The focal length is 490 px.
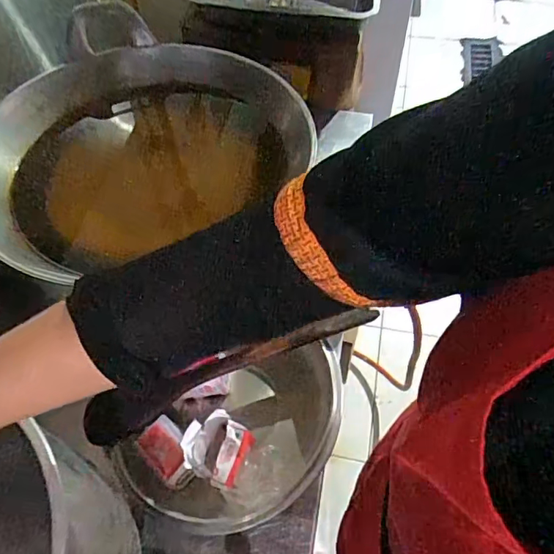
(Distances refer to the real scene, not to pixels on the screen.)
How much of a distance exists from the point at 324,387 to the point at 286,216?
16.78 inches

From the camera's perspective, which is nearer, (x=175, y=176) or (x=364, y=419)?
(x=175, y=176)

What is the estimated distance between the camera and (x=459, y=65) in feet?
8.091

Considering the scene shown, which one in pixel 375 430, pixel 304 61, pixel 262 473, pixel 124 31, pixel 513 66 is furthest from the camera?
pixel 375 430

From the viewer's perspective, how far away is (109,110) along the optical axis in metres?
0.866

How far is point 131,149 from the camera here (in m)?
0.939

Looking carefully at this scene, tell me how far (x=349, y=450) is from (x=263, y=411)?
0.692m

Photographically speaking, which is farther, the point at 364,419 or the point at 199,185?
the point at 364,419

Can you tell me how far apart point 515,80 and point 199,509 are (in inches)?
21.86

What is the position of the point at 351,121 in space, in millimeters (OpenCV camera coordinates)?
(157, -329, 1044)

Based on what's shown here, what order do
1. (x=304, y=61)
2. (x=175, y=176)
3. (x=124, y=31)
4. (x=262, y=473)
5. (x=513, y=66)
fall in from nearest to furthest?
(x=513, y=66) → (x=262, y=473) → (x=124, y=31) → (x=175, y=176) → (x=304, y=61)

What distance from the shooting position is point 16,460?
1.144ft

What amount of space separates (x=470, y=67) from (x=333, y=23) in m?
1.648

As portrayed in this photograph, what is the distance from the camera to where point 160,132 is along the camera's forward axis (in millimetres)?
919

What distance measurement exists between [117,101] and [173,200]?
0.240 metres

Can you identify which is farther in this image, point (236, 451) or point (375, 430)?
point (375, 430)

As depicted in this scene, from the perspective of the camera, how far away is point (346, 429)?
1288 mm

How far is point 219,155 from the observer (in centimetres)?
96.1

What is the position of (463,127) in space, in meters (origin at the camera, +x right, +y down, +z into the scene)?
(0.095, -0.077, 0.252)

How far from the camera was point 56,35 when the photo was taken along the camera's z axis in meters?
1.054

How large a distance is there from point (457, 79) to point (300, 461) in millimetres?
2385

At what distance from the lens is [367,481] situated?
58.1cm

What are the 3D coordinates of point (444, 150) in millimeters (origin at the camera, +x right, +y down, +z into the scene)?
(89, -67, 262)
